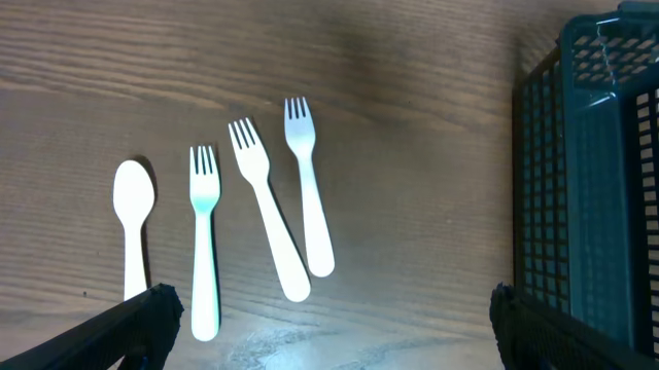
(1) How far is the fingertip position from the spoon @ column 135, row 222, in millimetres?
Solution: Distance is 249 mm.
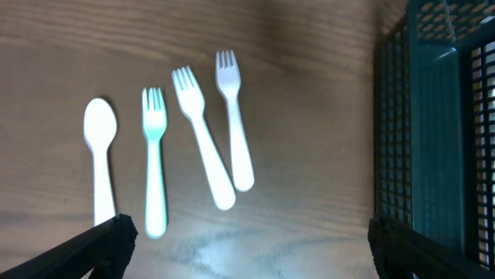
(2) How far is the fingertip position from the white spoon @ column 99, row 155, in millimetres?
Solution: Distance is 246 mm.
